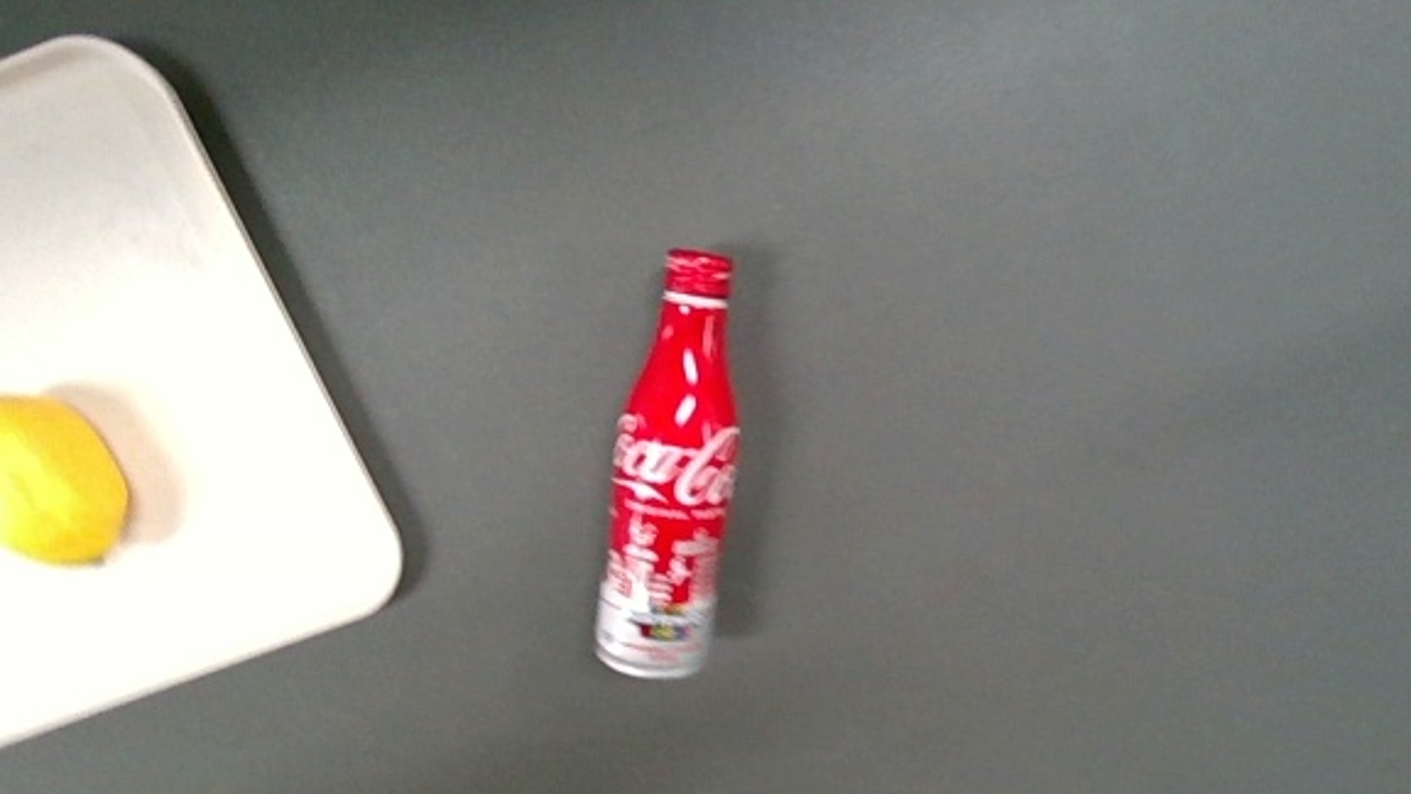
What is the depth value of the coke bottle? -> About 39 centimeters
How long is the coke bottle, as best you can tell? -> About 18 centimeters
How wide does the coke bottle measure? -> About 5 centimeters
What's the z-distance of the cream tray from the camera? -> About 43 centimeters
